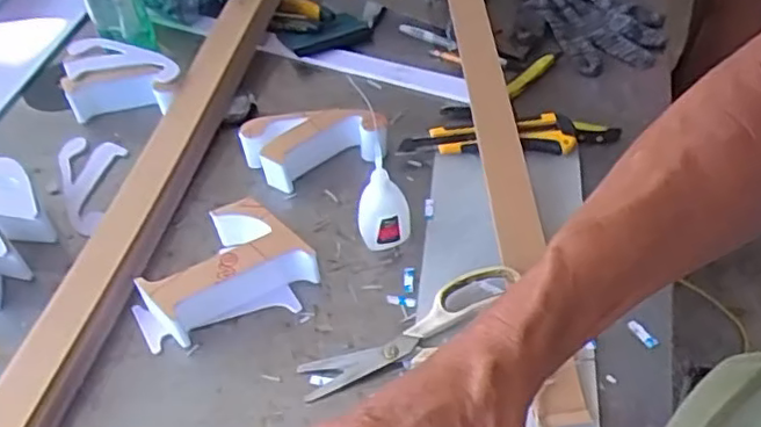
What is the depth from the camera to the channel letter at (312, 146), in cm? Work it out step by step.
Opposite edges: (243, 152), (387, 133)
Real size across the view ≈ 14.2 cm
Size in pixels = √((387 − 243)² + (152 − 133)²) = 145 px
Focal length ≈ 700 px
Depth = focal length × real size / size in pixels = 700 × 14.2 / 145 = 68.6 cm
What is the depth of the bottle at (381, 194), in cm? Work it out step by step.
Opposite edges: (378, 149), (378, 251)
Real size across the view ≈ 8.8 cm
Size in pixels = 251 − 149 = 102 px
Depth = focal length × real size / size in pixels = 700 × 8.8 / 102 = 60.4 cm
